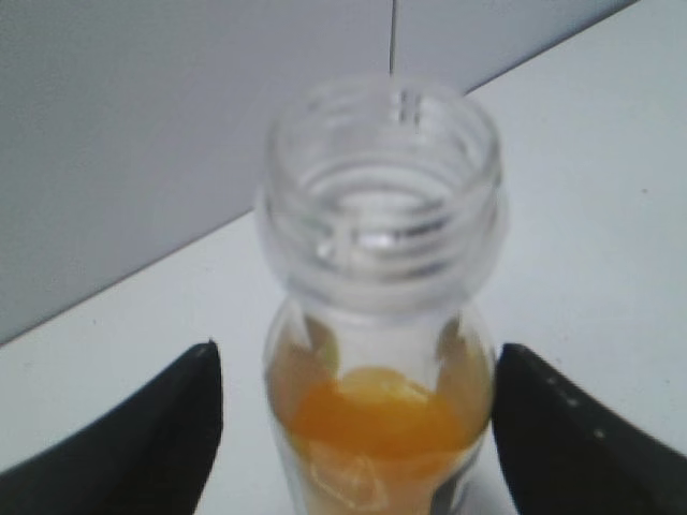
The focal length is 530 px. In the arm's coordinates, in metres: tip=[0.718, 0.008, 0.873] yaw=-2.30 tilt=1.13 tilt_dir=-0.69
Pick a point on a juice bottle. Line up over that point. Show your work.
Juice bottle: at (380, 206)
Spot straight below the gripper: below the picture
Error right in the picture ≈ 0.011 m
Error up in the picture ≈ 0.174 m
Picture right, in the arm's axes = (cos(yaw), sin(yaw)) = (cos(-2.30), sin(-2.30)) = (-0.666, -0.746)
Picture up, in the arm's axes = (-sin(yaw), cos(yaw)) = (0.746, -0.666)
Move = error right × picture right + error up × picture up = 0.011 × (-0.666, -0.746) + 0.174 × (0.746, -0.666) = (0.122, -0.124) m
Goal = tip + move = (0.718, 0.008) + (0.122, -0.124) = (0.840, -0.116) m
Distance to move = √(0.122² + (-0.124)²) = 0.174 m
Lined up to begin with (within 0.02 m)? 0.174 ≥ 0.02, so no
